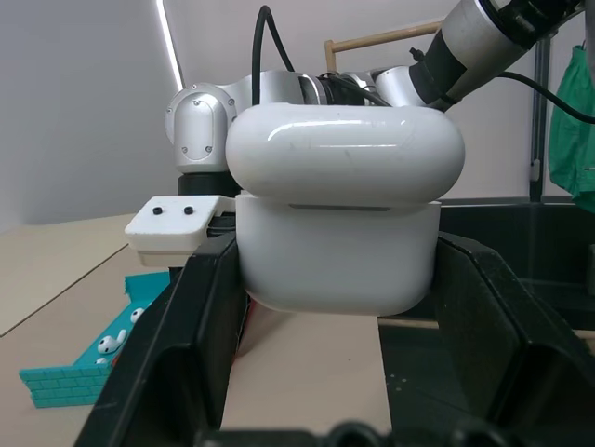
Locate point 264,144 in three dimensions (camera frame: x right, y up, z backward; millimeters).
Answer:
(-7, 16, -73)

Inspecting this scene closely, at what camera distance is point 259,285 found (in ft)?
0.294

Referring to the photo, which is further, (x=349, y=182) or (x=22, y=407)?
(x=22, y=407)

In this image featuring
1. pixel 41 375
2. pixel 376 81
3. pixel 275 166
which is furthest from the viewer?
pixel 376 81

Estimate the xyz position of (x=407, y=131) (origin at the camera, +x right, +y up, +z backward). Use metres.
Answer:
(0.021, 0.018, -0.071)

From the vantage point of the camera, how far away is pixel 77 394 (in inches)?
9.84

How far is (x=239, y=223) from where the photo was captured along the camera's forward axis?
89 millimetres

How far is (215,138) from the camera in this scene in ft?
0.842

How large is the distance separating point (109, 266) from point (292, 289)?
19.28 inches

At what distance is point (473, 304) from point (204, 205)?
0.558 ft

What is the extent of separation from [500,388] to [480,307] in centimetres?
1.4

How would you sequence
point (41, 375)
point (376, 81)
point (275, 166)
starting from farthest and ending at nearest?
point (376, 81)
point (41, 375)
point (275, 166)

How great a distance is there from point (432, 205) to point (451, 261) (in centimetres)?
1.4

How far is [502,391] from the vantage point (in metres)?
0.063

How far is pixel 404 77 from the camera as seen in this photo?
0.336 meters

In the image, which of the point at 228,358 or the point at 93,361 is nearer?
the point at 228,358

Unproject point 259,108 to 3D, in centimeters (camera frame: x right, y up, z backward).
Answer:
(-0.8, 2.5, -7.8)

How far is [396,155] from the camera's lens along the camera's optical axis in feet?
0.231

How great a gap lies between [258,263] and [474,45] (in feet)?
0.924

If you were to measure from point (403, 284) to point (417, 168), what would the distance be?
2.9cm

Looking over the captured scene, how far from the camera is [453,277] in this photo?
0.084 m

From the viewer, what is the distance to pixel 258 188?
0.254ft

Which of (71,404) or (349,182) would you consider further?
(71,404)
